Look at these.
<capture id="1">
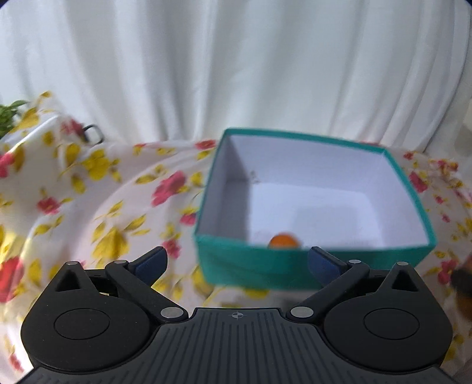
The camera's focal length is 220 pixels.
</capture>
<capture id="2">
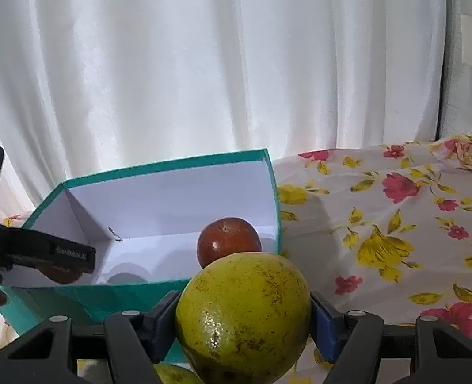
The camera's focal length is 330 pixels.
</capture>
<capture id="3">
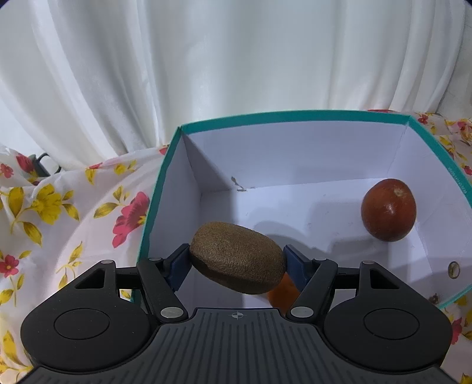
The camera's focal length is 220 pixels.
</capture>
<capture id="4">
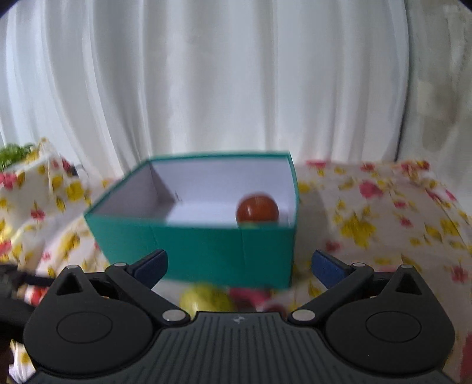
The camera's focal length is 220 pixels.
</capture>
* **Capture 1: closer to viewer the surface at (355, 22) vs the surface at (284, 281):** the surface at (284, 281)
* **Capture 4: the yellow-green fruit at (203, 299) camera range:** 20.0 centimeters
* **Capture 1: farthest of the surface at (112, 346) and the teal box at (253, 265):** the teal box at (253, 265)
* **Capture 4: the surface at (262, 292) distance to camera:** 26.2 centimeters
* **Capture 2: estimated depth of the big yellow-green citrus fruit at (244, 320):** 9.5 centimeters
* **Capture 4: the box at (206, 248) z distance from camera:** 23.2 centimeters
